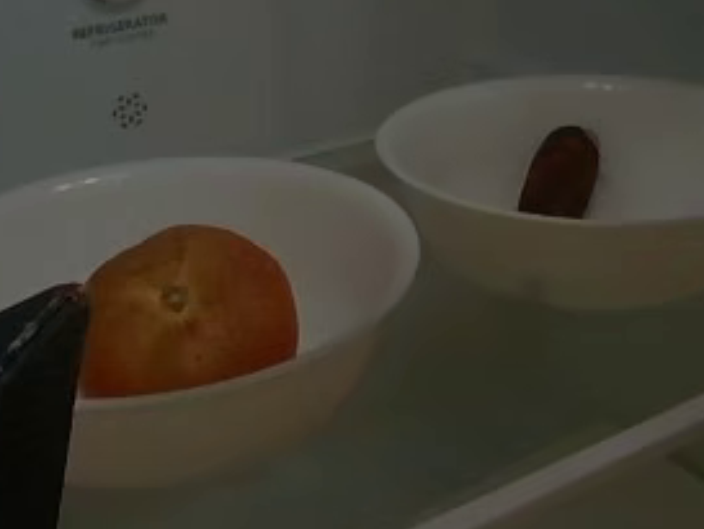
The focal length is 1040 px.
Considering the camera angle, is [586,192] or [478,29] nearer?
[586,192]

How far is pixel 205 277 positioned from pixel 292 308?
0.030 metres

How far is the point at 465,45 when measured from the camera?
0.576m

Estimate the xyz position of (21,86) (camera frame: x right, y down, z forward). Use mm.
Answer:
(-147, -79, 452)

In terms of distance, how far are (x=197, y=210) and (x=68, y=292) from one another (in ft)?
0.910

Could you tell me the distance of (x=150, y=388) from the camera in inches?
10.80

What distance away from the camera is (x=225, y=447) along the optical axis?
27.5cm

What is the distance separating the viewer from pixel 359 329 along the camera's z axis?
0.908 ft

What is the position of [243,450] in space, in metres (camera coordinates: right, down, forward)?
(-0.029, 0.050, 0.281)

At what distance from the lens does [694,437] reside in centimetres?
31.3

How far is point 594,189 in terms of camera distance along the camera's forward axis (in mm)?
429

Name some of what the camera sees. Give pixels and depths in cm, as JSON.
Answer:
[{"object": "tomato", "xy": [184, 310], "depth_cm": 28.6}]

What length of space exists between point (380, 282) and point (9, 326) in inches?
9.19

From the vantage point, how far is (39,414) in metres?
0.090

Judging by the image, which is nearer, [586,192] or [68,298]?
[68,298]

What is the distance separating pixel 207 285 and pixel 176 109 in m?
0.222

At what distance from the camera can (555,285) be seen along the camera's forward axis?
34.8cm
